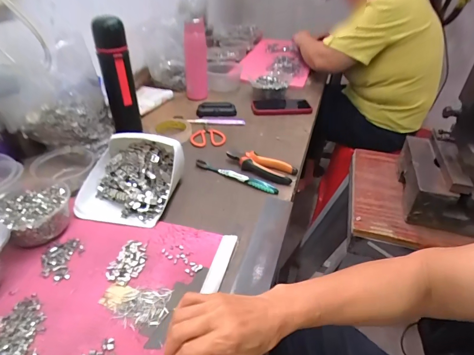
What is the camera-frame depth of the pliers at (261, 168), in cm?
65.7
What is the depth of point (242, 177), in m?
0.625
